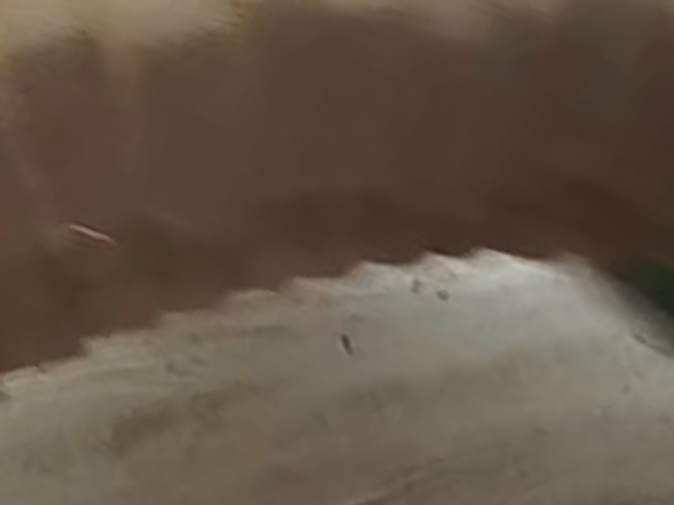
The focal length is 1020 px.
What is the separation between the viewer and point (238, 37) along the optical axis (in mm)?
266

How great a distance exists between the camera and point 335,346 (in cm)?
55.7

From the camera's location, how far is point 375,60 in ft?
0.914

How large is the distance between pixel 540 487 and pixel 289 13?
0.344 m

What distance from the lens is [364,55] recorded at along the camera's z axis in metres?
0.277

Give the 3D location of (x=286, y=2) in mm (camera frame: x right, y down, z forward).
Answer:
(-14, -65, 271)

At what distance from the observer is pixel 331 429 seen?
0.536 m

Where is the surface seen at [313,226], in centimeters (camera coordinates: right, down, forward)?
(-0.8, -0.8, 30.5)

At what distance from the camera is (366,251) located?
0.328 meters

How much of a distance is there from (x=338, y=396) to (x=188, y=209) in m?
0.286

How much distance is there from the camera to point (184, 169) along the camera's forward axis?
26.9cm

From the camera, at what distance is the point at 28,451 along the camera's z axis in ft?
1.636

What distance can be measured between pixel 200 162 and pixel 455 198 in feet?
0.277

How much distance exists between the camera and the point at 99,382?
1.723ft

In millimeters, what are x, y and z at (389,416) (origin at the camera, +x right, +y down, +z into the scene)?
(25, 86, 543)

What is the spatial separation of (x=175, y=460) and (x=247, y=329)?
0.085 metres

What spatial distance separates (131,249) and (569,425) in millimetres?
347
